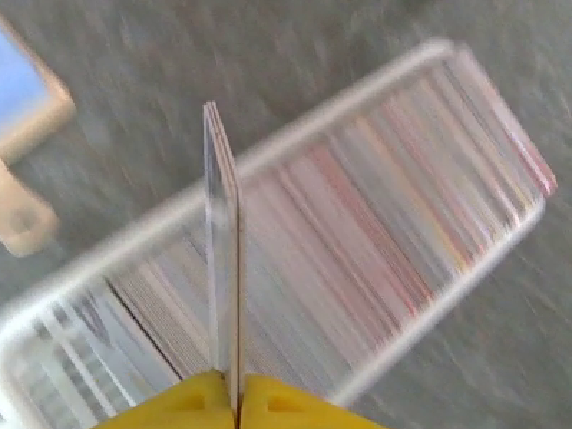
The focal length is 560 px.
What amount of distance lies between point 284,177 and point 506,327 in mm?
184

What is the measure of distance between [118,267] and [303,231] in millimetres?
73

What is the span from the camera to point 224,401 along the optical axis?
8.1cm

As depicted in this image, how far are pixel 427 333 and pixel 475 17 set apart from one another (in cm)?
20.5

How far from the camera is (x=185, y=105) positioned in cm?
27.4

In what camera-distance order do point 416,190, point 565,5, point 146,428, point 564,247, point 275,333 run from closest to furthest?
point 146,428 < point 275,333 < point 416,190 < point 564,247 < point 565,5

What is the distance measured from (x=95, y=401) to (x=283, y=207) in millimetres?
102

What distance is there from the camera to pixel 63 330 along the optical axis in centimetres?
19.8

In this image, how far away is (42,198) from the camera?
0.239 metres

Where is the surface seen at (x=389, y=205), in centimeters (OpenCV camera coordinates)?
(4.4, -0.4, 24.5)

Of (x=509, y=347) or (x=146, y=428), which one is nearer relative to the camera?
(x=146, y=428)

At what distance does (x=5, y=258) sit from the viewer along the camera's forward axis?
0.750 feet

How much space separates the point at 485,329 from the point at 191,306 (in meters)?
0.196

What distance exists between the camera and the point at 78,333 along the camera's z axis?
0.200 metres

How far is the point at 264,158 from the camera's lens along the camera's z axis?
22.7cm

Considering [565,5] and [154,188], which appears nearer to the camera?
[154,188]

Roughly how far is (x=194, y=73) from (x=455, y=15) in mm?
183

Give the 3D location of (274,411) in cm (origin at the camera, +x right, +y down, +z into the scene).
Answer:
(-0.2, 2.8, 8.1)

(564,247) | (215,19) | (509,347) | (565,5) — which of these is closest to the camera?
(215,19)

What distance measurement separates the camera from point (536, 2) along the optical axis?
1.297 feet

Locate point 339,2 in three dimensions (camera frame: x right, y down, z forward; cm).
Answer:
(3.0, -12.3, 32.4)

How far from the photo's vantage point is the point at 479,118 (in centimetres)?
27.6

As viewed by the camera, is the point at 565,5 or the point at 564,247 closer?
the point at 564,247
